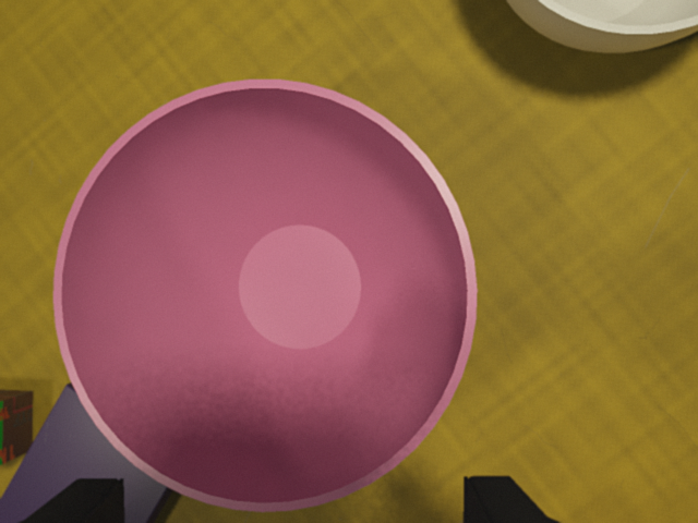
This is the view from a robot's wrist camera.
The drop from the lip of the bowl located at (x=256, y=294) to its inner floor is 6.3cm.
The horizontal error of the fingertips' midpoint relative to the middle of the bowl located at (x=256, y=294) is 4.8cm.
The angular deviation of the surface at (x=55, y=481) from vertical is 90 deg.
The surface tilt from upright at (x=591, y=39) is 4 deg.
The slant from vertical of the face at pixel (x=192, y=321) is 41 deg.
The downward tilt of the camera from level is 84 deg.
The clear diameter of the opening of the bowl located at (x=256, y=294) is 11.8cm.
